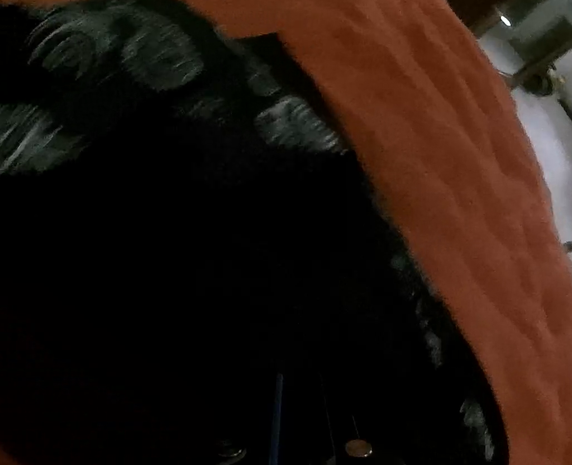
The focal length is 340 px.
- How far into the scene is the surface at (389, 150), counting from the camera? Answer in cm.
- It's roughly 24.4 cm from the lens.
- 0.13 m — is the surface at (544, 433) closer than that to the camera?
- no
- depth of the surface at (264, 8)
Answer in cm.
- About 24.6 cm.
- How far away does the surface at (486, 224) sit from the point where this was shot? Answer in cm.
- Looks like 26.3 cm.
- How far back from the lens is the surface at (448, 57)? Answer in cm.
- Approximately 33.1 cm.
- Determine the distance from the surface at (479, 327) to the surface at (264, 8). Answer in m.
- About 0.307 m apart.
